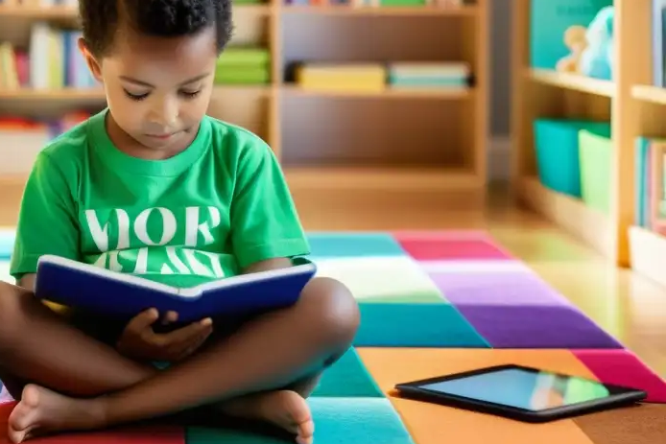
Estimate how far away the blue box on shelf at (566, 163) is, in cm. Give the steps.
Opposite edges: (571, 118), (571, 196)
Real size ≈ 21.9 cm
Size in pixels = 196 - 118 = 78 px
Focal length ≈ 1340 px
Depth = focal length × real size / size in pixels = 1340 × 21.9 / 78 = 376.2 cm
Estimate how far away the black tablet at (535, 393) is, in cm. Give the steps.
Opposite edges: (395, 386), (645, 397)
Real size ≈ 36.1 cm
Size in pixels = √((645 - 395)² + (397 - 386)²) = 250 px
Depth = focal length × real size / size in pixels = 1340 × 36.1 / 250 = 193.5 cm
